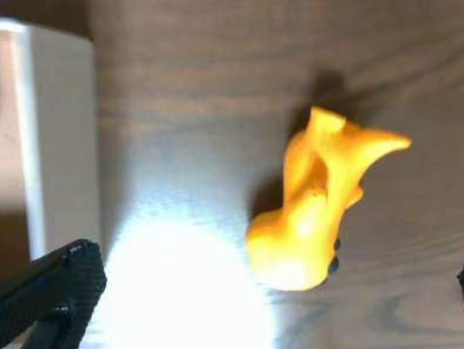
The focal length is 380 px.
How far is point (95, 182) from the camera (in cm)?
29.0
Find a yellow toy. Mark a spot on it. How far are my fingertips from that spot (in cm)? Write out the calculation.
Where the fingertips would meet: at (277, 275), depth ≈ 9.5 cm
Yellow toy: at (335, 148), depth ≈ 26.0 cm
Ahead = object depth - fingertip depth = 26.0 - 9.5 = 16.5 cm
Right of the fingertips ≈ 3.9 cm
Down from the fingertips ≈ -2.5 cm
Straight-line distance = √(ahead² + right² + down²) = √(16.5² + 3.9² + (-2.5)²) = 17.1 cm
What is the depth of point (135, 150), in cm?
30.4
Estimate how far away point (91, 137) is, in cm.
28.5
